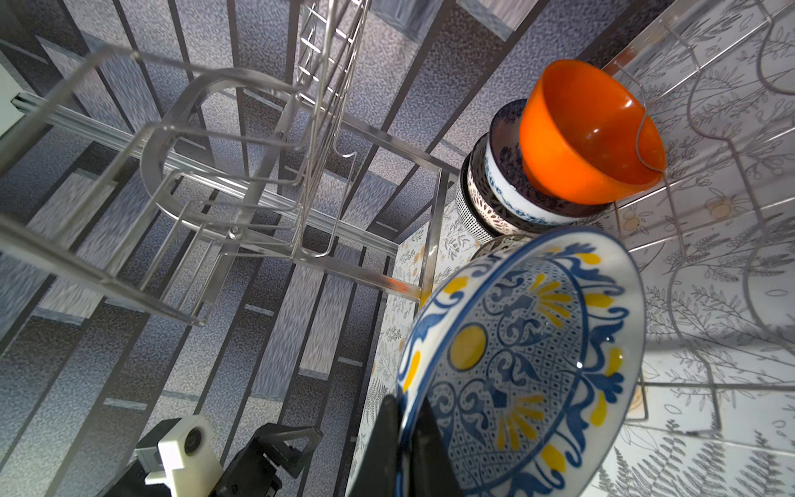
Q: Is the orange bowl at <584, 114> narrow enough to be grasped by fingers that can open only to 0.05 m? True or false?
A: false
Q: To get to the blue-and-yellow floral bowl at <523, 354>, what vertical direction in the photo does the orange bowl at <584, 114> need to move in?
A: down
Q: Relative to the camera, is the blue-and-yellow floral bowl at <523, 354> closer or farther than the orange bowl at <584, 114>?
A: closer
